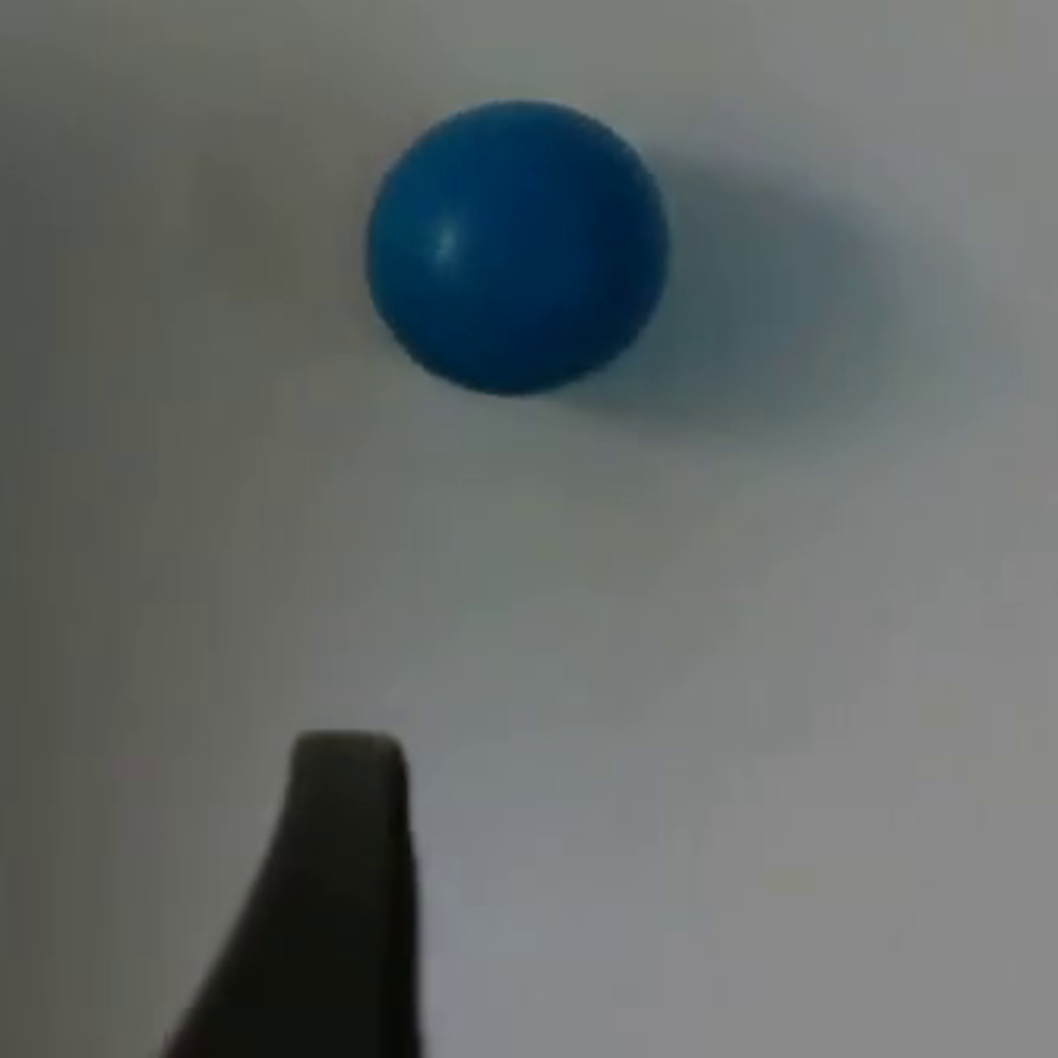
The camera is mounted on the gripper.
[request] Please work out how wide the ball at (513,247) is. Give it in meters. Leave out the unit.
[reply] 0.043
